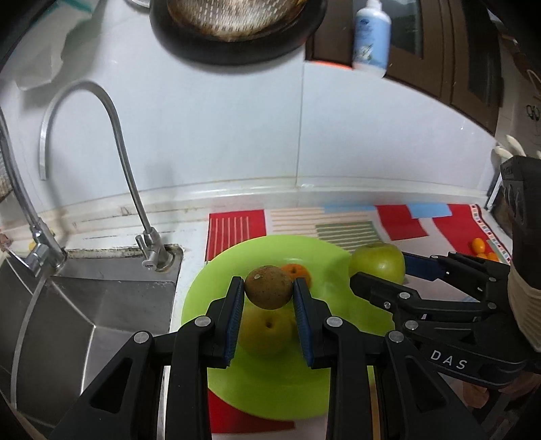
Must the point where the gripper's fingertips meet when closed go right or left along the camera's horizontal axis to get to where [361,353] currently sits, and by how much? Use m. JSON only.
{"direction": "right", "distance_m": 0.033}

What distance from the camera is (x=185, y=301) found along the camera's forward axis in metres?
0.200

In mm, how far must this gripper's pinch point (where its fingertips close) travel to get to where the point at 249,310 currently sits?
49

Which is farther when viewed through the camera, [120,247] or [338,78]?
[120,247]

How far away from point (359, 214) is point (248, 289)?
0.288 metres

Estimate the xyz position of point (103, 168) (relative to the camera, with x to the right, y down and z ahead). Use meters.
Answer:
(-0.284, -0.107, 0.264)

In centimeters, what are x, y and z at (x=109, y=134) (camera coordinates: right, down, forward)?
(-25.2, -15.1, 23.2)

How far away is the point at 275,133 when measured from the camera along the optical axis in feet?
0.924

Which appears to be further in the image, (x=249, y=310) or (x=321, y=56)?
(x=321, y=56)

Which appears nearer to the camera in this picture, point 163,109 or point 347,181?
point 163,109

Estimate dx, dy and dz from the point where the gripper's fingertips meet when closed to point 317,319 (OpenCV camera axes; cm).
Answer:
(2.2, 0.4, -4.7)

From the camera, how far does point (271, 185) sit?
335 millimetres

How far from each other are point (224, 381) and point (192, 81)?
1.125 ft

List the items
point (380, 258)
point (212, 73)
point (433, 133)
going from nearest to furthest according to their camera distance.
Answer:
point (380, 258) < point (212, 73) < point (433, 133)

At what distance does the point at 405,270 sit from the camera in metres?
0.150

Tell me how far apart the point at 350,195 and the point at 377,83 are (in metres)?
0.206

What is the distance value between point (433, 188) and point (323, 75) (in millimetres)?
362

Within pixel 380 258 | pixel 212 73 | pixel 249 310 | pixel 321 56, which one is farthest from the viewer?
pixel 321 56

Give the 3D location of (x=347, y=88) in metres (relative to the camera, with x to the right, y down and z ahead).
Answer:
(0.117, -0.210, 0.239)

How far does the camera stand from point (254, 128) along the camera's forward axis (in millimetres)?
273

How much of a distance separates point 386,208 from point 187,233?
1.182 feet

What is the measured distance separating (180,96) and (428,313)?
340 mm

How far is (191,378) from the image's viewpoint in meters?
0.048

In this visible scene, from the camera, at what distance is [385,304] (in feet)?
0.365

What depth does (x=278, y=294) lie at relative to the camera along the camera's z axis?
0.374 ft

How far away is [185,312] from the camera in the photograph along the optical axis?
0.190 meters

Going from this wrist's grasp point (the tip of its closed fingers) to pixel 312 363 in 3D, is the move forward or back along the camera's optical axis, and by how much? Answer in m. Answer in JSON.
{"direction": "back", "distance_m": 0.065}
